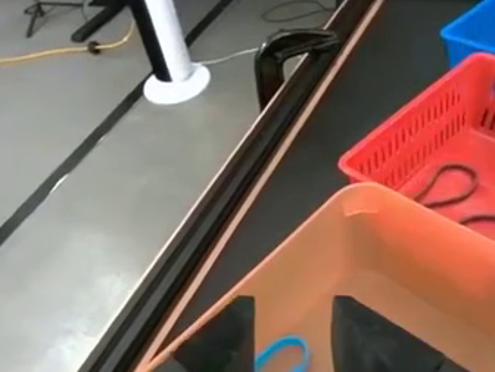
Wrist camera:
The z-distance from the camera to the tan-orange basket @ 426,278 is 0.26 m.
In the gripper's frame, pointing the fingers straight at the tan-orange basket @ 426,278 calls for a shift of 0.09 m to the right and 0.06 m down.
